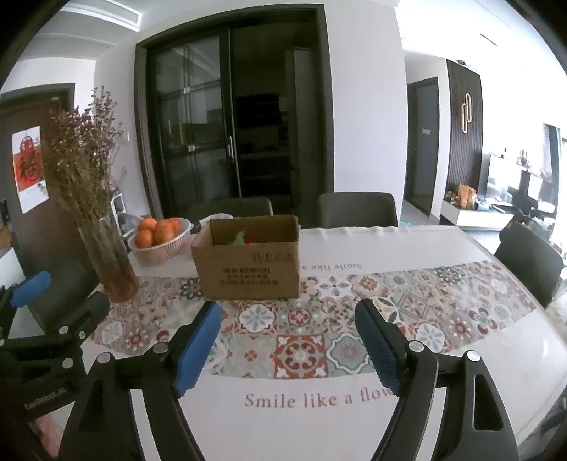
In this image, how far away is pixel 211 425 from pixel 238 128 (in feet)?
5.823

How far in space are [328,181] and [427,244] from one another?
0.999 meters

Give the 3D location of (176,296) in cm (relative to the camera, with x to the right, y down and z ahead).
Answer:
(-28.5, 17.0, 51.3)

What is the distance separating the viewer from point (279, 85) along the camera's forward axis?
146.7 centimetres

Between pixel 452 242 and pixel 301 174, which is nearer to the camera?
pixel 452 242

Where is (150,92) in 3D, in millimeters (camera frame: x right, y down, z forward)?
(-1141, -1204, 1342)

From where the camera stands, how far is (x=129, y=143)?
1.434 m

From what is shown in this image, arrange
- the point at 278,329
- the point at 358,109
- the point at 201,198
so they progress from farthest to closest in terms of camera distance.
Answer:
1. the point at 201,198
2. the point at 358,109
3. the point at 278,329

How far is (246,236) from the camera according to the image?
1.897 feet

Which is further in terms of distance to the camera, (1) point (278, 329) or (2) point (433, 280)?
(2) point (433, 280)

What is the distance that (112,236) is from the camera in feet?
1.487

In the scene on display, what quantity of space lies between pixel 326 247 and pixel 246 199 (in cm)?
37.0

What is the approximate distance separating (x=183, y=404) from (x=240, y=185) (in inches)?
63.64

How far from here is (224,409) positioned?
253 millimetres

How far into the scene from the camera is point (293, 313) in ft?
1.476

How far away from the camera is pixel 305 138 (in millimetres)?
1657

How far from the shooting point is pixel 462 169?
2093mm

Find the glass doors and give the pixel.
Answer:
(227, 121)
